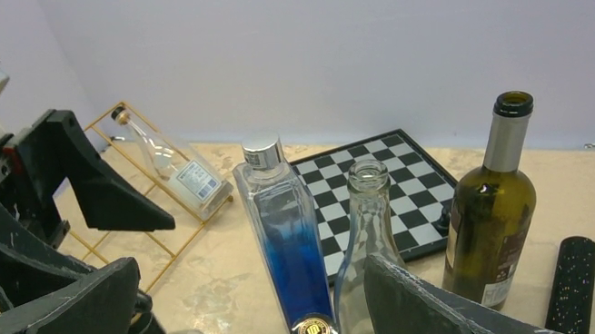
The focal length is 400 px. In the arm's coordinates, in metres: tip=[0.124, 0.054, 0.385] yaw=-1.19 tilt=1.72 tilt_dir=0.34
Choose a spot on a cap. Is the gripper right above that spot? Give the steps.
Cap: pixel (262, 144)
Where the gripper would land: below the picture
Error right in the picture ≈ 0.000 m
Error up in the picture ≈ 0.201 m
Picture right, in the arm's axes = (cos(yaw), sin(yaw)) = (cos(-1.19), sin(-1.19)) = (0.372, -0.928)
Picture up, in the arm's axes = (-sin(yaw), cos(yaw)) = (0.928, 0.372)
Move = error right * picture right + error up * picture up = 0.000 * (0.372, -0.928) + 0.201 * (0.928, 0.372) = (0.187, 0.075) m
Target = tip + move = (0.124, 0.054) + (0.187, 0.075) = (0.311, 0.129) m
Distance to move = sqrt(0.187^2 + 0.075^2) = 0.201 m
Lined up (within 0.02 m)? 0.201 >= 0.02, so no
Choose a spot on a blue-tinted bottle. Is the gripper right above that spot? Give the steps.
Blue-tinted bottle: pixel (277, 201)
Where the gripper would land: below the picture
Error right in the picture ≈ 0.001 m
Error up in the picture ≈ 0.186 m
Picture right, in the arm's axes = (cos(yaw), sin(yaw)) = (cos(-1.19), sin(-1.19)) = (0.372, -0.928)
Picture up, in the arm's axes = (-sin(yaw), cos(yaw)) = (0.928, 0.372)
Move = error right * picture right + error up * picture up = 0.001 * (0.372, -0.928) + 0.186 * (0.928, 0.372) = (0.173, 0.068) m
Target = tip + move = (0.124, 0.054) + (0.173, 0.068) = (0.297, 0.122) m
Distance to move = sqrt(0.173^2 + 0.068^2) = 0.186 m
Lined up (within 0.02 m)? 0.186 >= 0.02, so no
